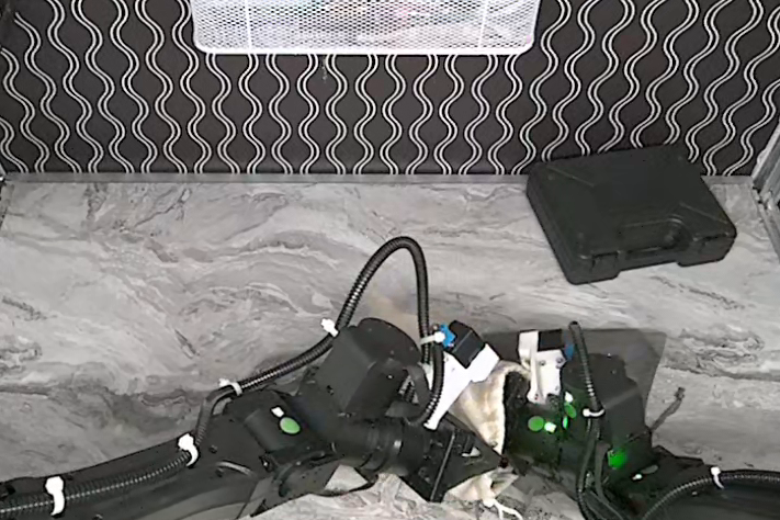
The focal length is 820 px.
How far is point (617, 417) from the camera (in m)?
0.69
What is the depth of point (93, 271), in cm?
112.6
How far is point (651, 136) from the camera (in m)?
1.21
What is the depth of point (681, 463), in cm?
69.5
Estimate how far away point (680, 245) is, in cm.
110.2
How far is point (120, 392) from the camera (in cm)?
100.4
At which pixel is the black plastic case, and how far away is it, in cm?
(600, 215), 110.7 cm
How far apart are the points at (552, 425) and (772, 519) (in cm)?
24.4
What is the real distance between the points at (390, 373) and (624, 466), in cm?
24.6
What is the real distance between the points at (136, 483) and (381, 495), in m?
0.46
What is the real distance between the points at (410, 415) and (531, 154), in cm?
68.5
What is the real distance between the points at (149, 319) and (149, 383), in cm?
9.9
